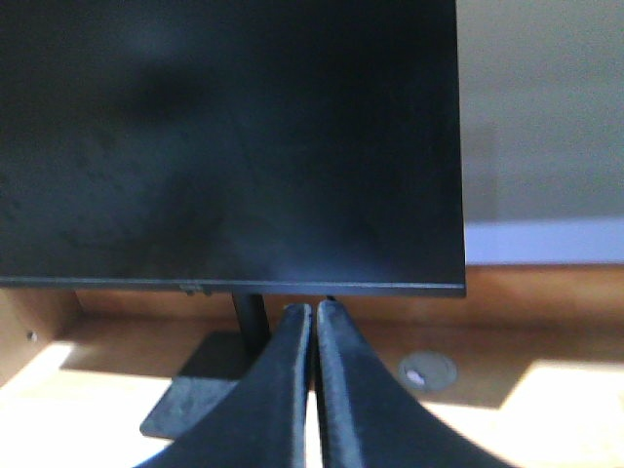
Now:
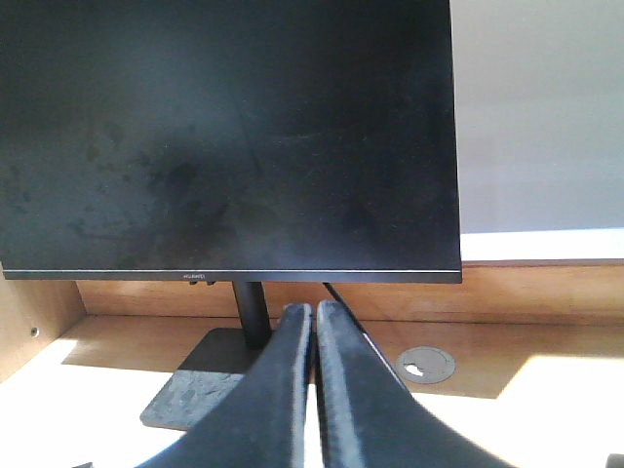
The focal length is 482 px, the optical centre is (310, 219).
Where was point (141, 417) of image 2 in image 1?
[141, 428]
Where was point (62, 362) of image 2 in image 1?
[60, 366]
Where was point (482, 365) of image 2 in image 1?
[484, 372]
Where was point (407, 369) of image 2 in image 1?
[408, 375]
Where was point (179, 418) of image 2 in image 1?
[179, 429]
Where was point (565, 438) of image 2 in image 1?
[570, 451]
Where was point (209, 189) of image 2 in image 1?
[204, 199]
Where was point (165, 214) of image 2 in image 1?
[159, 224]
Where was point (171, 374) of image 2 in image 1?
[170, 382]
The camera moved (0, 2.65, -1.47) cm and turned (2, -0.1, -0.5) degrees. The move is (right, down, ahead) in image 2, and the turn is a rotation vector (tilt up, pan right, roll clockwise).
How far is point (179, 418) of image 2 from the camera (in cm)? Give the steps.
Same point in image 1: (179, 429)
Lens distortion: small
With the camera's turn undone = (179, 429) rotated by (-2, 0.1, 0.5) degrees = (176, 448)
Shift in y = 448 - 418 = 30 px
Pixels from centre = 448 - 219 = 229 px
Depth = (focal length * move down - pixels from centre * move ahead) / shift = (482 * 2.65 - 229 * (-1.47)) / 30 = (1277.3 - (-336.63)) / 30 = 1613.93 / 30 = 53.8 cm
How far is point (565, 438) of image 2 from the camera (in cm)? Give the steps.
Same point in image 1: (570, 451)
Lens distortion: small
With the camera's turn undone = (570, 451) rotated by (-2, 0.1, 0.5) degrees = (574, 475)
Shift in y = 475 - 438 = 37 px
Pixels from centre = 475 - 219 = 256 px
Depth = (focal length * move down - pixels from centre * move ahead) / shift = (482 * 2.65 - 256 * (-1.47)) / 37 = (1277.3 - (-376.32)) / 37 = 1653.62 / 37 = 44.7 cm
